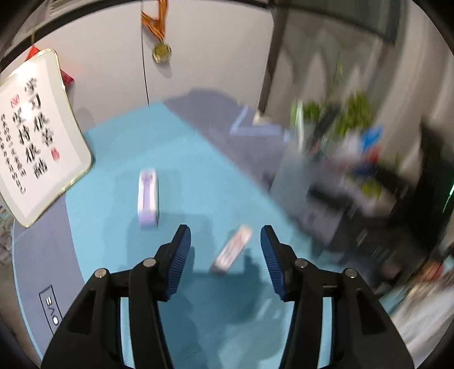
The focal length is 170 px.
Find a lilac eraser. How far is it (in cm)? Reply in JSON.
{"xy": [148, 199], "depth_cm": 18.3}
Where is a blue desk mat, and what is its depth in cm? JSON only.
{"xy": [176, 148], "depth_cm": 26.1}
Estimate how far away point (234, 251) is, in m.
0.162
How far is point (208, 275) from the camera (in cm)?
15.3
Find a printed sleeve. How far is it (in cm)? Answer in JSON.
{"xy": [231, 250], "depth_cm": 16.3}
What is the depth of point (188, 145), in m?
0.267
